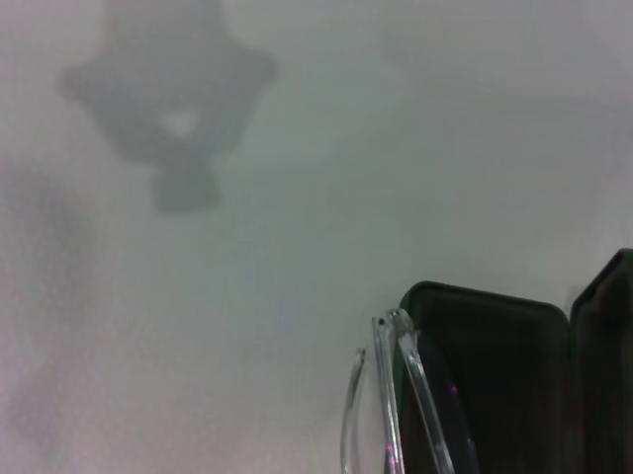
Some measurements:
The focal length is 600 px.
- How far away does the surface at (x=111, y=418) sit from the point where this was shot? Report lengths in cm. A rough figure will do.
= 22
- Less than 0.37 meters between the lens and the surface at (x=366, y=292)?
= yep
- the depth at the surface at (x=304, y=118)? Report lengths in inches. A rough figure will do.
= 11
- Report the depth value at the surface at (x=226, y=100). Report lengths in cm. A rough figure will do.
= 27
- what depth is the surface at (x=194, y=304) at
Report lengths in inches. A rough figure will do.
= 9
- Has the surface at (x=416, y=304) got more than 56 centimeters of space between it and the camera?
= nope
